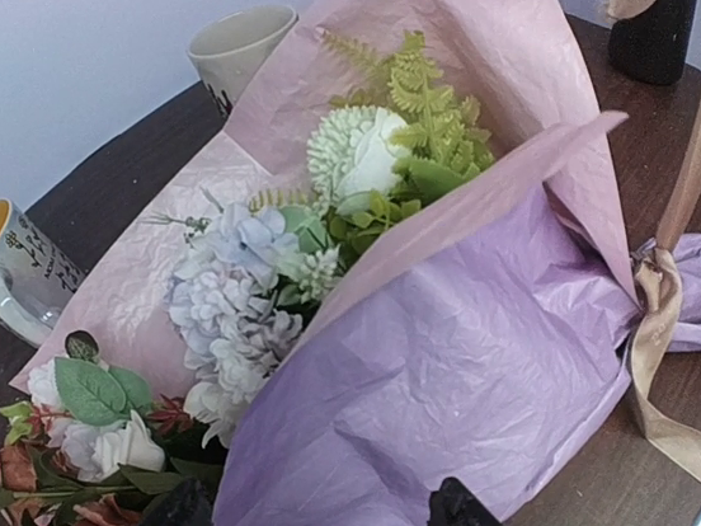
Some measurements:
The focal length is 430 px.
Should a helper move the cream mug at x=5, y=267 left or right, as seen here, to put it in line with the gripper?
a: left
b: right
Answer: b
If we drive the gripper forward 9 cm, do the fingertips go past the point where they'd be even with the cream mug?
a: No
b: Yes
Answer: a
